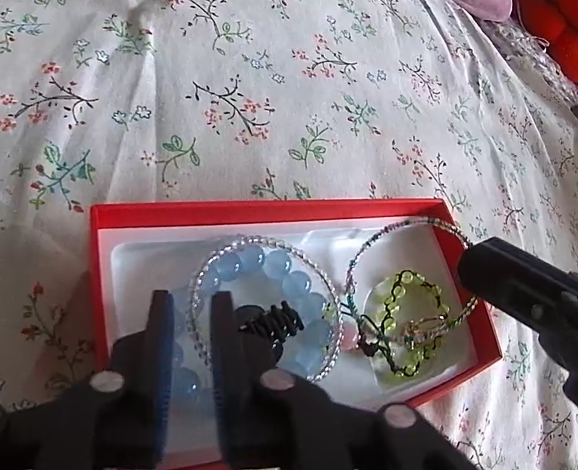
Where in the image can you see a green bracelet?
[393, 293]

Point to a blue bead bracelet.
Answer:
(275, 266)

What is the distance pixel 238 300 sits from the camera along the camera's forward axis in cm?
14.7

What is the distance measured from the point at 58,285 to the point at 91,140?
8.1cm

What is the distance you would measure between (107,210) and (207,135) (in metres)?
0.11

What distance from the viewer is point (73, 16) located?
0.21 metres

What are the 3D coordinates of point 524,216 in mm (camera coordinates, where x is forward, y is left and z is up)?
(349, -238, 13)

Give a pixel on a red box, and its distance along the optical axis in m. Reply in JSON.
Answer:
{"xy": [259, 208], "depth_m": 0.154}

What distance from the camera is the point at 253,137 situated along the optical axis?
23.6 cm

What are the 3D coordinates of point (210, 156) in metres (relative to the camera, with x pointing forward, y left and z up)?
(0.217, 0.043, 0.044)

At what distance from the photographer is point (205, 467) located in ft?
0.34

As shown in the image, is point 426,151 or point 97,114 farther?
point 426,151

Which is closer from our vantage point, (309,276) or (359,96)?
(309,276)

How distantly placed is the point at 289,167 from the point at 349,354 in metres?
0.12

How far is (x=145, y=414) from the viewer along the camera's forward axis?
0.07 m

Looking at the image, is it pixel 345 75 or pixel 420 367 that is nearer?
pixel 420 367

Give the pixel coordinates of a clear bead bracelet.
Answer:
(328, 296)

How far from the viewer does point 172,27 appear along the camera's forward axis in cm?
24.0

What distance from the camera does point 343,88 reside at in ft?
0.97

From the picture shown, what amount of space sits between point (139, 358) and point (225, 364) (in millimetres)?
20

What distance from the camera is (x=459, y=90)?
14.70 inches
